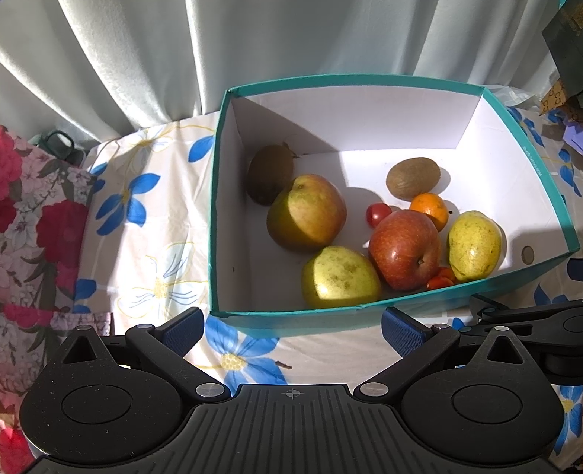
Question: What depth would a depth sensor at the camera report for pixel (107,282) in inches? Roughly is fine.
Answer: It's 10 inches away.

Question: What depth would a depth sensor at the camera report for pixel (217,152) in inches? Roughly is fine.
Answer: It's 8 inches away.

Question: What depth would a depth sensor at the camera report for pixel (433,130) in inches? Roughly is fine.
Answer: It's 11 inches away.

